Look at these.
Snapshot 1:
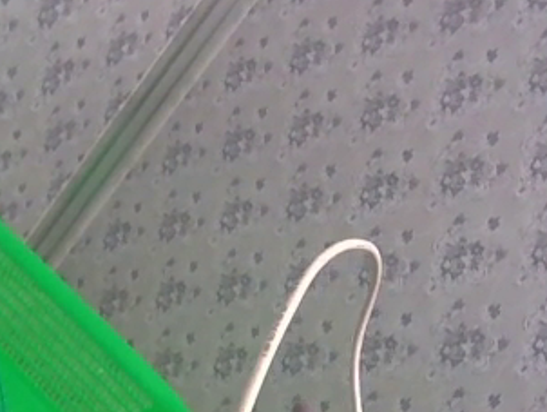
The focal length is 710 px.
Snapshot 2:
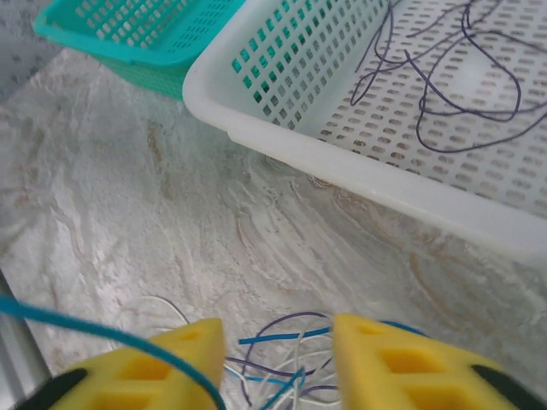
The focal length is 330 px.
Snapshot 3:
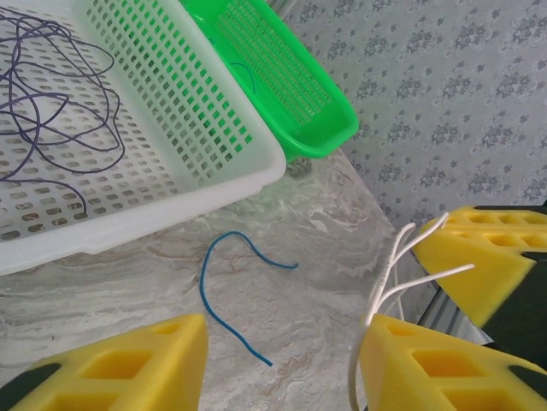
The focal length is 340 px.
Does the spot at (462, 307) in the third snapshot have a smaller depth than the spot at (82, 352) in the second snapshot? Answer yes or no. yes
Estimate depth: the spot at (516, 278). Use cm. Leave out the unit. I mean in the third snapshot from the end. 71.3
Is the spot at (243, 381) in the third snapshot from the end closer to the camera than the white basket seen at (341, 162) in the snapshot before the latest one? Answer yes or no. no
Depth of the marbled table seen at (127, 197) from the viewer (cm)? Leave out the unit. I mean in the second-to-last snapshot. 33.1
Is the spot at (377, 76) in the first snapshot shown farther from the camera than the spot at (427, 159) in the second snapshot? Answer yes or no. yes
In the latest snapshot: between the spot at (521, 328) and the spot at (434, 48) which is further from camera spot at (434, 48)
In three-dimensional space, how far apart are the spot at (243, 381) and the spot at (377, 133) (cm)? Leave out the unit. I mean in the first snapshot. 31.7
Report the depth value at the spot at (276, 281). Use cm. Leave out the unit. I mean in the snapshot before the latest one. 24.1
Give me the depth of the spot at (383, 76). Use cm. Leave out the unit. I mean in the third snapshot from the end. 80.8
